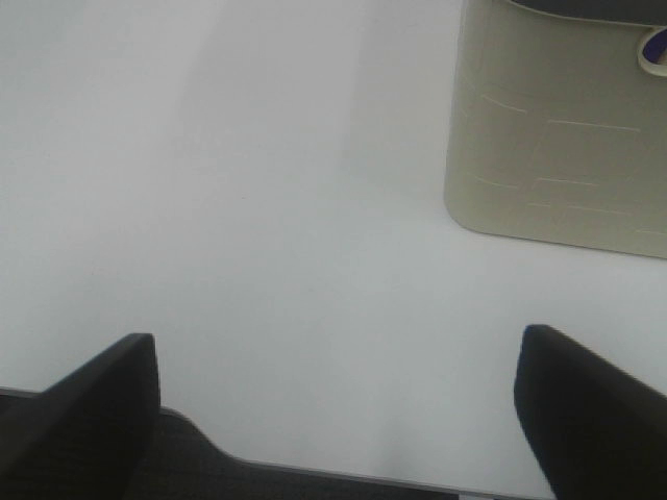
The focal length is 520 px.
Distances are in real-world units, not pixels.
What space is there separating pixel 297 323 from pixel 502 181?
0.167m

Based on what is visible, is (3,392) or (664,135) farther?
(3,392)

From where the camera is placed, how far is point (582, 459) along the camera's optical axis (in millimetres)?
95

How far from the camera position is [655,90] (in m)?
0.259

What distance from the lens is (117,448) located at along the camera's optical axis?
0.099 meters

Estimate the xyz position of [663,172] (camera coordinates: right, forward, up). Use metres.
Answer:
(0.192, 0.306, 0.035)

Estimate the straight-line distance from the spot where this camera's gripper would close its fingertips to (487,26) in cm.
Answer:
21.3

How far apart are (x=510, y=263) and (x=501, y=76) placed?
15.6 centimetres

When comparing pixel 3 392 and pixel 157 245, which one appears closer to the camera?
pixel 3 392

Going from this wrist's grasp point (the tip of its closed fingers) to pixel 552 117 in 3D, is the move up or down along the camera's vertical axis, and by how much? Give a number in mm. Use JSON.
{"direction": "up", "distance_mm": 94}

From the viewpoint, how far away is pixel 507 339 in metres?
0.353

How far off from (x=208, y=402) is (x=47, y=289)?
0.486 ft

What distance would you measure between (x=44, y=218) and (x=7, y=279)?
5.4 cm

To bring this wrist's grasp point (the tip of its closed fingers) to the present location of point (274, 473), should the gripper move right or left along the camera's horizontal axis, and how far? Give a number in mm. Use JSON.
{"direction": "left", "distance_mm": 35}

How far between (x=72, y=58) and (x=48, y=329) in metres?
0.280

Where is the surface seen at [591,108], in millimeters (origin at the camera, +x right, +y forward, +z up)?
(135, 277, 65)

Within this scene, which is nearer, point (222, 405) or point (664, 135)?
point (664, 135)

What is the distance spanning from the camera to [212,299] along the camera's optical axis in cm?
36.9

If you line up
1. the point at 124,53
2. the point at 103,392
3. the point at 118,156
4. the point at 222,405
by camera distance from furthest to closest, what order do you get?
1. the point at 124,53
2. the point at 118,156
3. the point at 222,405
4. the point at 103,392

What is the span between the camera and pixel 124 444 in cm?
10.2

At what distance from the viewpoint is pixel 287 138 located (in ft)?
1.483

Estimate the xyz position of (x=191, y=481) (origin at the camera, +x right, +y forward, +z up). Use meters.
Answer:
(-0.082, 0.304, -0.144)

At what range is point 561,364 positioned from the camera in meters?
0.100

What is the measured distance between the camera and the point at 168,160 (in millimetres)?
437

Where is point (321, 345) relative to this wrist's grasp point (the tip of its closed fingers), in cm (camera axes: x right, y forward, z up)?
(-0.8, 23.0, -4.5)

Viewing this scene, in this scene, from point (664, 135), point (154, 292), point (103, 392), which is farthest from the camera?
point (154, 292)

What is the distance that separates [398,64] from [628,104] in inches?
10.53
